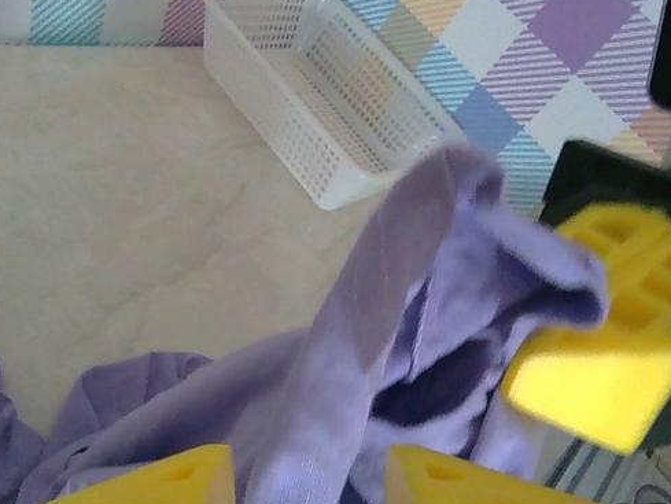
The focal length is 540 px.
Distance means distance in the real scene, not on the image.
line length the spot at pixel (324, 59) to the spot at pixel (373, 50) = 8.4 centimetres
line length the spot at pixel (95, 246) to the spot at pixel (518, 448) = 43.8 centimetres
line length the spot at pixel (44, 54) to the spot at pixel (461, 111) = 53.7 centimetres
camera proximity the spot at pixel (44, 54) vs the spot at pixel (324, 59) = the spot at pixel (44, 54)
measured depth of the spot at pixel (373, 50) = 80.3 centimetres
